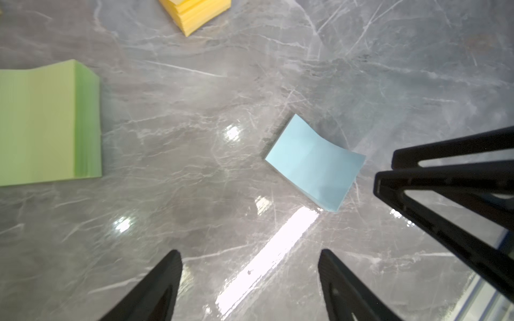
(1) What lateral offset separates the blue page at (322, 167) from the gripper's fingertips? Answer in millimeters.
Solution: Right 68 millimeters.
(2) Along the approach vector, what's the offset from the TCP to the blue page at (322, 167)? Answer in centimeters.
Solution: Approximately 8.7 centimeters.
